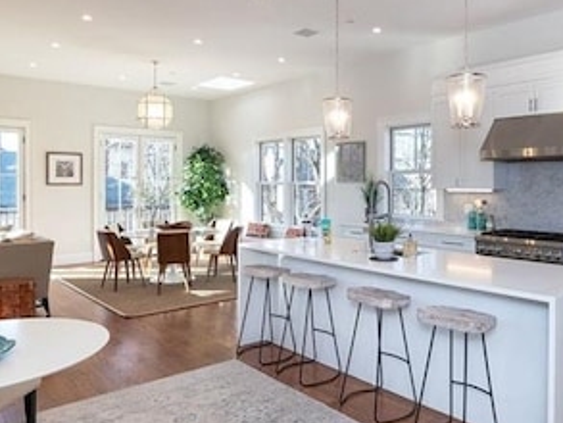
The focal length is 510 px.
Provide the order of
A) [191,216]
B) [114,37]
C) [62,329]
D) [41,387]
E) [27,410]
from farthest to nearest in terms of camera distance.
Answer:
[191,216]
[114,37]
[41,387]
[27,410]
[62,329]

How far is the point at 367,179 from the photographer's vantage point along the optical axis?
691cm

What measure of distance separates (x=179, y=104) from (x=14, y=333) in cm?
855

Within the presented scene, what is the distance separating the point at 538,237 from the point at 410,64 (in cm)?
292

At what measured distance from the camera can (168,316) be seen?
5796 millimetres

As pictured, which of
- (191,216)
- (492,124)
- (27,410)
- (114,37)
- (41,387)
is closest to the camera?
(27,410)

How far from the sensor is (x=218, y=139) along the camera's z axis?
10634 mm

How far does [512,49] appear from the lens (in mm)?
5169

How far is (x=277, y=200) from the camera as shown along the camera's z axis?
29.9 ft

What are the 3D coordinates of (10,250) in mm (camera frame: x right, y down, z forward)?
(-2680, 391, 5660)

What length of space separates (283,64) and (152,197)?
13.9ft

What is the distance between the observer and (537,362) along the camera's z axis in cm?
263

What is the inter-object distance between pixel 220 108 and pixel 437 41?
554 centimetres

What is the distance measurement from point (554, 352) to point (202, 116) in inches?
370

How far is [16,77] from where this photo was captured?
9.03 m

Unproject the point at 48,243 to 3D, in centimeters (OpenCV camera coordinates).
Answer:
(-241, 33, 588)

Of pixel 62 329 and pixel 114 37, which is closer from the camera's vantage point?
pixel 62 329

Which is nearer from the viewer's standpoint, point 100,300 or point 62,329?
point 62,329

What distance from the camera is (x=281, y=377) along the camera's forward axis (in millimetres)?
3871

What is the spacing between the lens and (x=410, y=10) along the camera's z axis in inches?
192

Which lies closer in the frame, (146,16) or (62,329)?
(62,329)

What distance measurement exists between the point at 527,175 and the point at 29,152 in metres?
7.86

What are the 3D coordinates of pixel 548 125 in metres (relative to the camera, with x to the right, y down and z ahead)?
(2.50, -0.80, 4.44)
